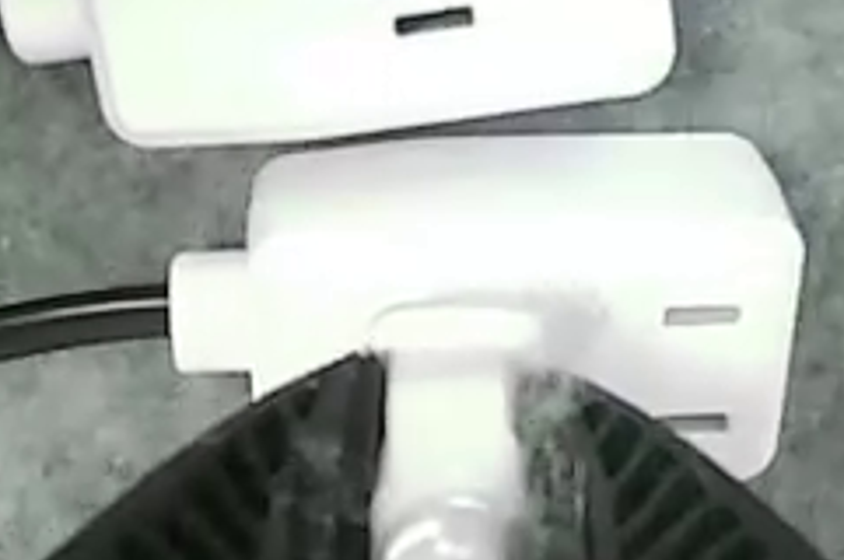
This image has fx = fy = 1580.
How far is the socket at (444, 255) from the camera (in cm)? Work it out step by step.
Actual size: about 5.0 cm
Endpoints: (246, 221), (795, 316)
Size in pixels = sqrt((795 - 246)^2 + (316 - 221)^2) = 557 px
Distance = focal length * actual size / size in pixels = 1580 * 5.0 / 557 = 14.2 cm
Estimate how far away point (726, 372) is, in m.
0.144
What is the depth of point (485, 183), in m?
0.140
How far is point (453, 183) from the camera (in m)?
0.140
